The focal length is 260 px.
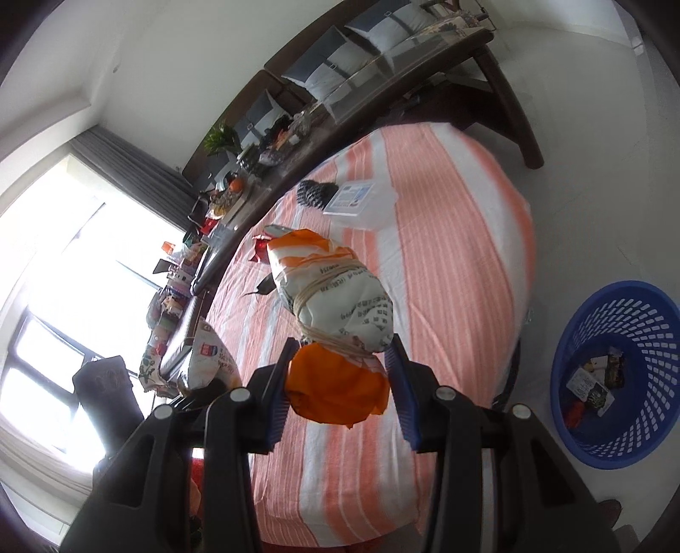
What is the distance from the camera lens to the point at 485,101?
1.955 feet

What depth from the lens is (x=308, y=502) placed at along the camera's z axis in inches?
6.51

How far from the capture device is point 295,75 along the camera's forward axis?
1.490 meters

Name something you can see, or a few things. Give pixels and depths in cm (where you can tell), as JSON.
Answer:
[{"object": "blue mesh basket", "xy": [616, 374]}, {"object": "dark wooden table", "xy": [383, 102], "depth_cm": 50.2}]

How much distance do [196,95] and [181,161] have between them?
0.688 metres

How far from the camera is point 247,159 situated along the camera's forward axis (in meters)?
0.864

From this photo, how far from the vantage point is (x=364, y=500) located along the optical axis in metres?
0.144

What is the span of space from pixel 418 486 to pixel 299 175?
65.7cm

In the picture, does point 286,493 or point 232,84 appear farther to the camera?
point 232,84

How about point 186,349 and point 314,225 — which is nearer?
point 314,225

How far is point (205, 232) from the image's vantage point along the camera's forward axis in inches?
75.15

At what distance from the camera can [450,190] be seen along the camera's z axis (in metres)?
0.238

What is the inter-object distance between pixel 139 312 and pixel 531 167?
4.135m

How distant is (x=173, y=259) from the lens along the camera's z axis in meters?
1.392

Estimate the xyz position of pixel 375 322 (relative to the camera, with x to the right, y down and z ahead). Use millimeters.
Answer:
(15, 16, 105)

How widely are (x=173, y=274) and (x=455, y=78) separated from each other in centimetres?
166.6

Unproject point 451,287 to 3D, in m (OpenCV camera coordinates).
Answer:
(0.085, 0.003, 0.187)

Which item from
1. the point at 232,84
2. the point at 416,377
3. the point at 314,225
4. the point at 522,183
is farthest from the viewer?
the point at 232,84
